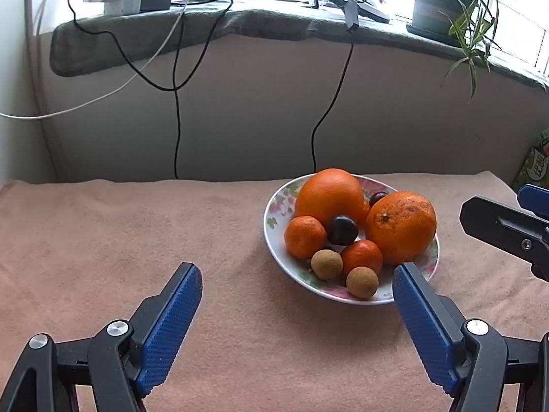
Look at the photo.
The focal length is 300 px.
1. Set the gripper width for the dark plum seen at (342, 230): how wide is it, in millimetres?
26mm.
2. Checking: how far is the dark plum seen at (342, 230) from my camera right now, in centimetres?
25.6cm.
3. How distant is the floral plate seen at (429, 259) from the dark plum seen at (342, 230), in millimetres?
97mm.
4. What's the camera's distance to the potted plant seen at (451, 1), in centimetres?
43.8cm.
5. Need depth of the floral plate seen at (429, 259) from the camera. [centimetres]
27.0cm.
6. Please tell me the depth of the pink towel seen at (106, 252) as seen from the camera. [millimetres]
255mm.
